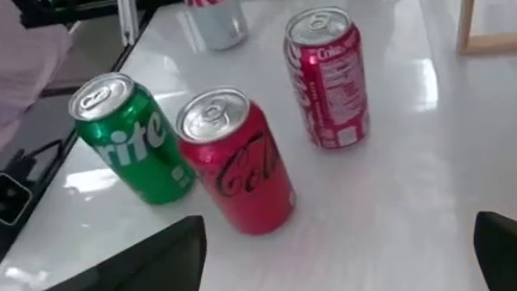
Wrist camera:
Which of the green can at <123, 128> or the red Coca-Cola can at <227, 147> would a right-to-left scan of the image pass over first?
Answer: the red Coca-Cola can
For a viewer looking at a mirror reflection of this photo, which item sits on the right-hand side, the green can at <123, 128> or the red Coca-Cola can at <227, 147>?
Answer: the green can
